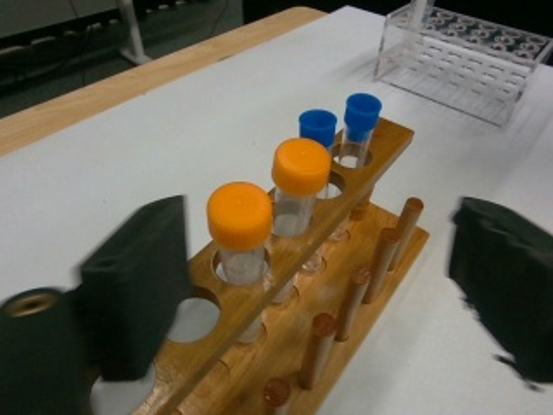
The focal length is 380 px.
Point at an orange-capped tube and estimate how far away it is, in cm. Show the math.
Position in the image: (301, 163)
Endpoints: (277, 187), (322, 187)
Size in pixels = 322 - 277 = 45 px
Actual size ~ 1.7 cm
Depth = focal length * actual size / size in pixels = 380 * 1.7 / 45 = 14.4 cm
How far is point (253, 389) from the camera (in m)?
0.18
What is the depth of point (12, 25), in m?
1.40
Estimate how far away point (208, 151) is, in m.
0.34
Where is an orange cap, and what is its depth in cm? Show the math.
Position in the image: (241, 204)
Endpoints: (240, 182), (240, 249)
Size in pixels = 249 - 182 = 67 px
Actual size ~ 2.2 cm
Depth = focal length * actual size / size in pixels = 380 * 2.2 / 67 = 12.5 cm
